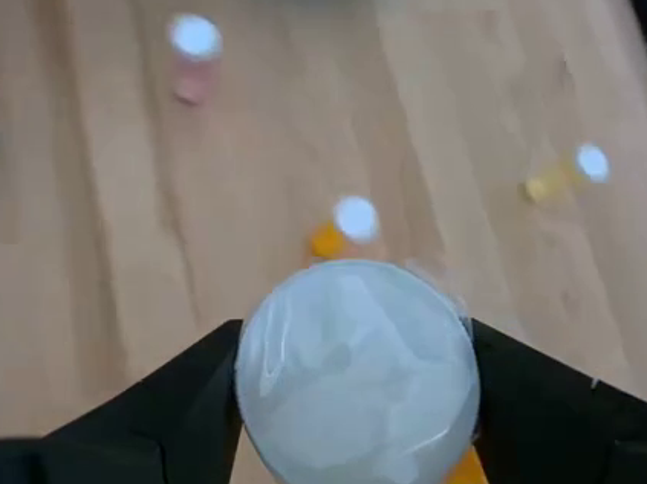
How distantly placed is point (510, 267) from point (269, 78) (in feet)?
0.787

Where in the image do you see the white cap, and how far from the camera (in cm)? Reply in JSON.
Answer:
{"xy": [357, 379], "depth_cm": 9.0}

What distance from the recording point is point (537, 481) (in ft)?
0.241

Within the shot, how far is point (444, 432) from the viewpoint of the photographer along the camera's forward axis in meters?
0.087

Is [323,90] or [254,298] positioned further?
[323,90]

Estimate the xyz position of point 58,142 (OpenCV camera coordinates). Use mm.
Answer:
(-167, -63, 304)

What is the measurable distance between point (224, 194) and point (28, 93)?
0.138m

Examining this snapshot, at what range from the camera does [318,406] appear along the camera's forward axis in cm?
8.8

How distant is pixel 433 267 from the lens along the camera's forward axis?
0.379 meters

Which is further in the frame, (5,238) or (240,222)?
(240,222)

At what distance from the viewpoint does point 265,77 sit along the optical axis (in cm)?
36.8

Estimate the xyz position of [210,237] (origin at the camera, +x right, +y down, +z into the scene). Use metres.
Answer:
(-0.075, -0.003, 0.323)

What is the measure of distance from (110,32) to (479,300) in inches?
13.00

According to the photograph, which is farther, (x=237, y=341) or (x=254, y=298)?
(x=254, y=298)

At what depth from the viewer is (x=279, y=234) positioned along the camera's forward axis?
13.44 inches

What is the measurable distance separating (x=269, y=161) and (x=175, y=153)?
0.066 metres

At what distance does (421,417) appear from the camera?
88 millimetres

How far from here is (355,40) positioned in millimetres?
406
